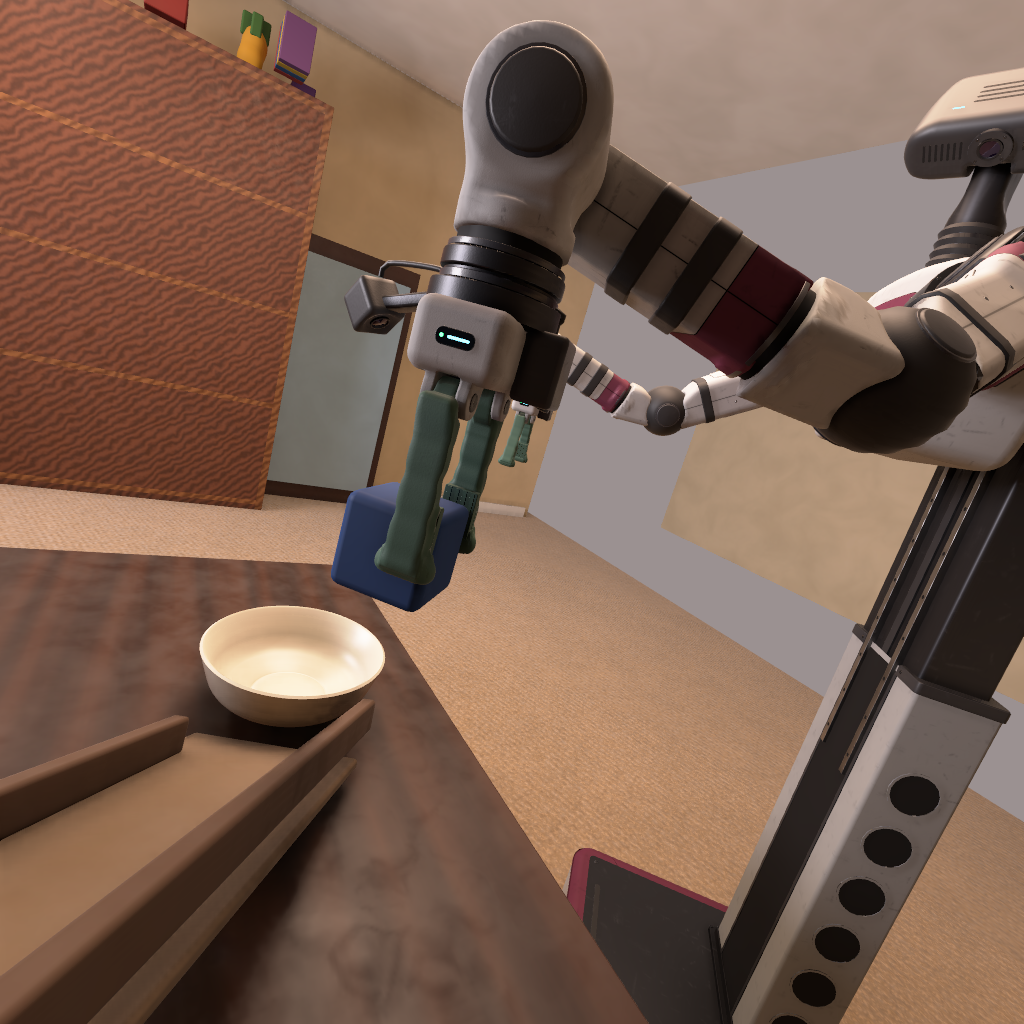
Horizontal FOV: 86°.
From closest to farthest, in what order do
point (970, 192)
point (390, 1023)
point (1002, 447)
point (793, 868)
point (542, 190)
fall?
1. point (542, 190)
2. point (390, 1023)
3. point (1002, 447)
4. point (970, 192)
5. point (793, 868)

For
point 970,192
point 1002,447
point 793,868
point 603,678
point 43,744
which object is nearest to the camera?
point 43,744

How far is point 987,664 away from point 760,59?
109.77 inches

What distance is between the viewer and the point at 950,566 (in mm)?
678

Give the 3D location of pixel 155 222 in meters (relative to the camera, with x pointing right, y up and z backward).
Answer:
(-1.656, 1.344, -2.524)

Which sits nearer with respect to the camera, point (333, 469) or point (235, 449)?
point (235, 449)

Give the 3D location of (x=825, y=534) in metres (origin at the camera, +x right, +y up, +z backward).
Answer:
(2.792, -0.200, -4.841)

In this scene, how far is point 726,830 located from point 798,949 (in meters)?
0.991

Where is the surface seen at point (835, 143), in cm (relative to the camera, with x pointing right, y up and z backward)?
(166.3, 189.4, -279.4)

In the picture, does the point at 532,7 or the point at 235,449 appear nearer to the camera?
the point at 532,7

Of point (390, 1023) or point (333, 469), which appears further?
point (333, 469)

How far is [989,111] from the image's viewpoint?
589mm

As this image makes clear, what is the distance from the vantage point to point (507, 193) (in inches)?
9.59

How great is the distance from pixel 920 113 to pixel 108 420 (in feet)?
13.212

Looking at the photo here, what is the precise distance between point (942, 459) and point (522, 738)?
1497 millimetres

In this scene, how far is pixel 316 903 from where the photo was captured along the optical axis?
1.084 ft

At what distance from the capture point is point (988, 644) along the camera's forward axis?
0.645 m

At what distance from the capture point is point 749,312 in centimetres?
29.9

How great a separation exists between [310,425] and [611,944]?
3.221 metres

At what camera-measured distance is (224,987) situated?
0.277 m

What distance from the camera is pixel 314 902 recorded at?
331 mm

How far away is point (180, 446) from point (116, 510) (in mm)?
448

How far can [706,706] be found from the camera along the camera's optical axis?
236.7cm
